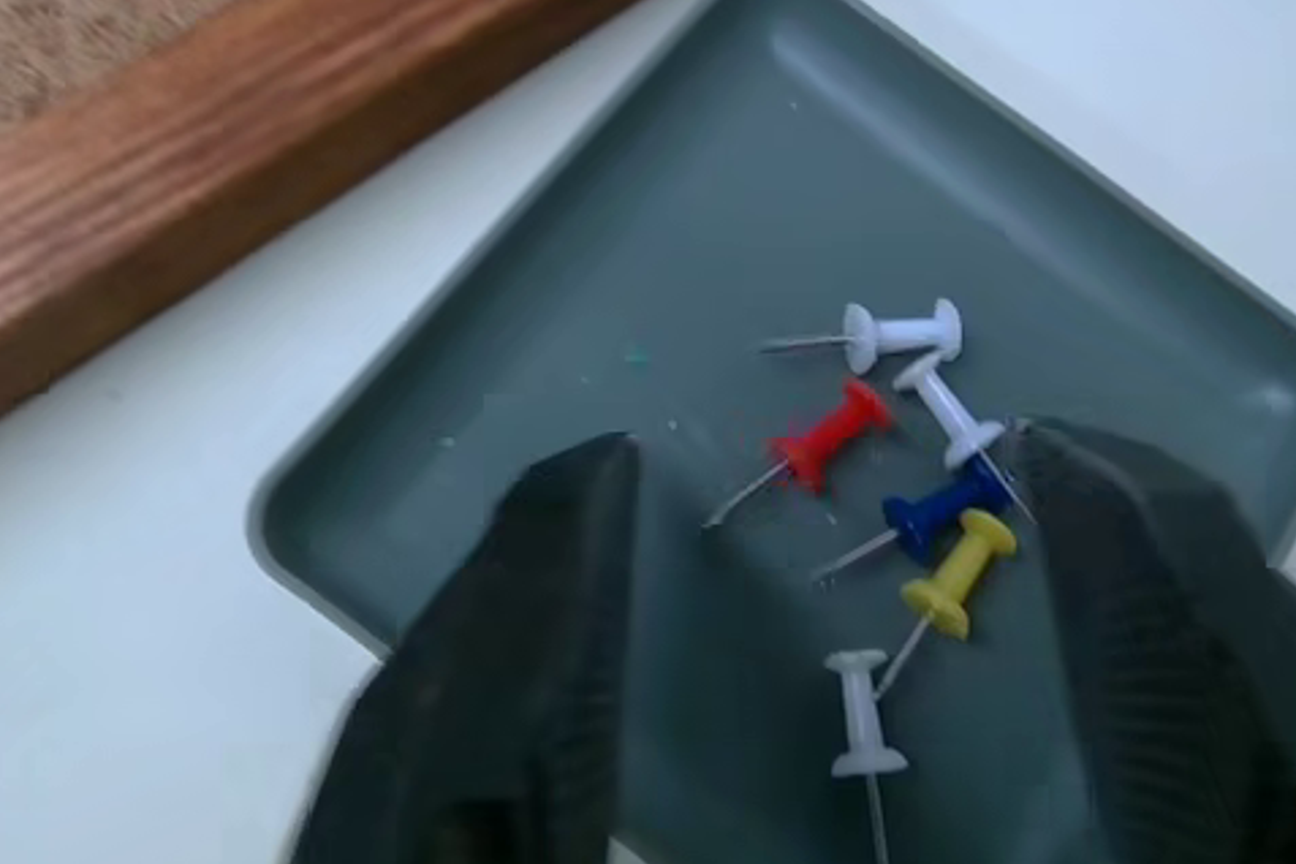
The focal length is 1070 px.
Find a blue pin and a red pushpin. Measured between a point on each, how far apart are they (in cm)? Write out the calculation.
Blue pin: at (936, 512), depth ≈ 12.0 cm
Red pushpin: at (862, 411), depth ≈ 12.3 cm
Offset across the image ≈ 1.4 cm
Depth offset = 12.3 - 12.0 = 0.3 cm
Total distance = √(offset across the image² + depth offset²) = √(1.4² + 0.3²) = 1.4 cm
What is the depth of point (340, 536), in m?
0.11
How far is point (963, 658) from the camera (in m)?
0.12
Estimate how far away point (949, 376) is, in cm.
12.7
